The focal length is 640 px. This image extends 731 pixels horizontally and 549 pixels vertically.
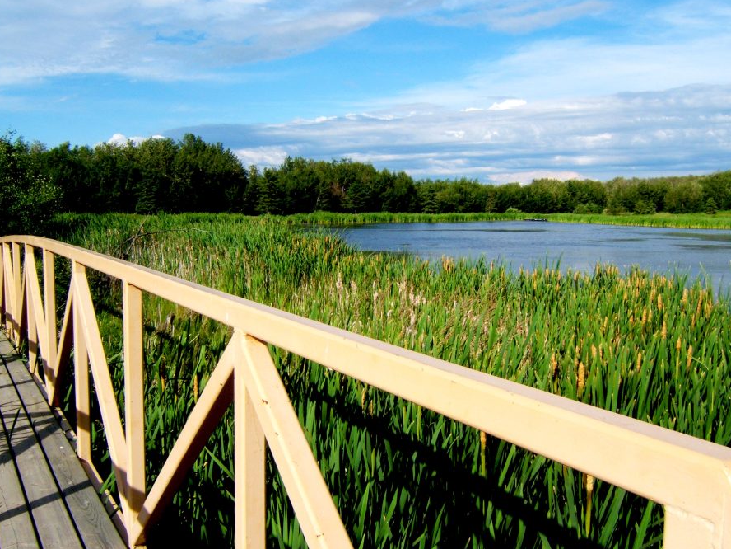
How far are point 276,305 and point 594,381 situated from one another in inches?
137

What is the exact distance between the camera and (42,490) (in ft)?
7.10

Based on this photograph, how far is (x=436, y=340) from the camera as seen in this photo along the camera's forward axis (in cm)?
324

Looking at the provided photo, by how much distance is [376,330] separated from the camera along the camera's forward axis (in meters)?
3.45

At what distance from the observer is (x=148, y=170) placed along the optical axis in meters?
45.8

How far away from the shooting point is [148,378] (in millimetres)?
3212

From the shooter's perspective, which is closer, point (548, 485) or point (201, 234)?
point (548, 485)

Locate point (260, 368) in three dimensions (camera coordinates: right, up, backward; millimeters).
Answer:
(-183, -163, -1113)

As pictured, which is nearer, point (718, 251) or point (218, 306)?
point (218, 306)

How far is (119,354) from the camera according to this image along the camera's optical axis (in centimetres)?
357

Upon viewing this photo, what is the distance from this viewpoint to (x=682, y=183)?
5667cm

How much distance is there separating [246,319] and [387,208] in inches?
2451

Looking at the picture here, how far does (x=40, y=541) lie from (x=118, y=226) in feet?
41.8

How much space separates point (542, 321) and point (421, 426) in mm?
2392

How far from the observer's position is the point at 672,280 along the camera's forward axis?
20.2ft

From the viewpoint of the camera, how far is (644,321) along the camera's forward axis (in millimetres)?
4198

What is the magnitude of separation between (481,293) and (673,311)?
1.69 meters

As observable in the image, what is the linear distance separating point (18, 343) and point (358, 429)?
3.28m

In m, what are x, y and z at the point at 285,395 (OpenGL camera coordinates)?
(-0.13, -0.20, -1.03)

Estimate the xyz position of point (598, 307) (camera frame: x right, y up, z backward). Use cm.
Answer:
(177, -25, -484)

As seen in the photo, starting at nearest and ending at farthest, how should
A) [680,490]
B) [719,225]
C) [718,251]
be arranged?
[680,490] < [718,251] < [719,225]

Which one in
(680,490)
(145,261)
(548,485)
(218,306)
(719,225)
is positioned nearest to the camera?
(680,490)
